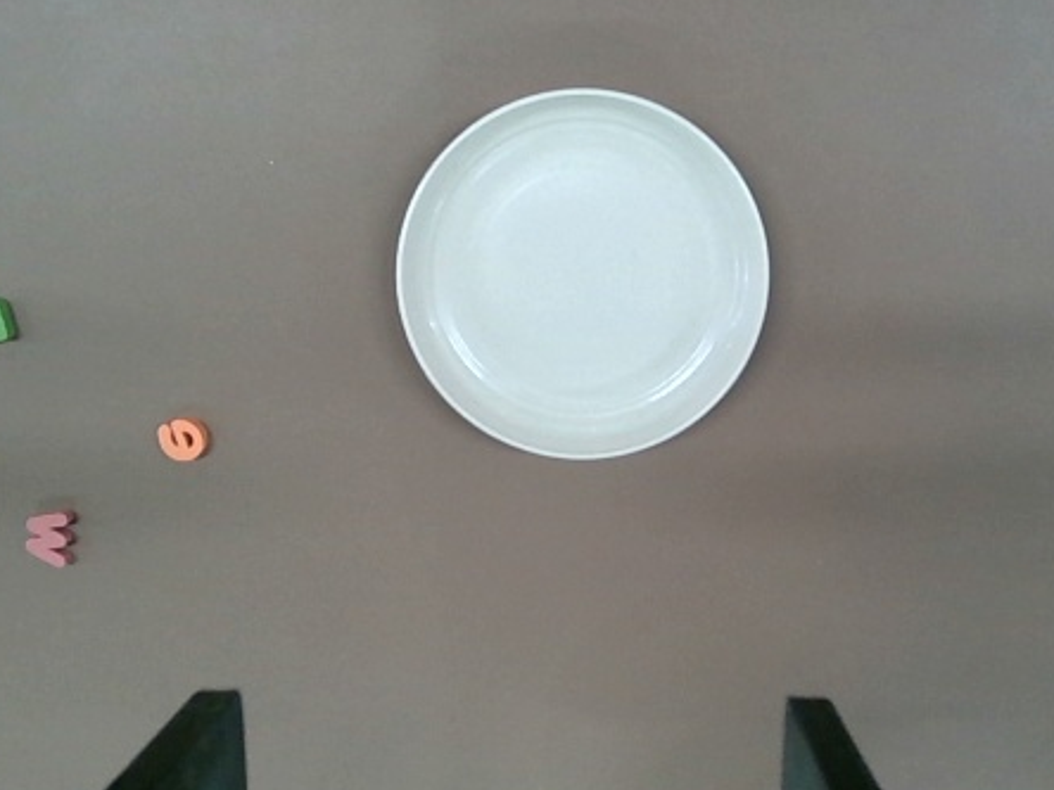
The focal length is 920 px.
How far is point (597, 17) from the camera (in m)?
0.48
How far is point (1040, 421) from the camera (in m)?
0.54
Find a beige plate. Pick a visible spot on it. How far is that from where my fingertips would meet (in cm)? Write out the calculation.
Where the fingertips would meet: at (522, 717), depth ~ 16.4 cm
Beige plate: at (582, 274), depth ~ 50.9 cm
Forward = object depth - fingertip depth = 50.9 - 16.4 = 34.5 cm
Right of the fingertips ~ 1.1 cm
Down from the fingertips ~ -12.0 cm
Distance = sqrt(forward**2 + right**2 + down**2) = sqrt(34.5**2 + 1.1**2 + (-12.0)**2) = 36.5 cm
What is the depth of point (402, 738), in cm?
59.6
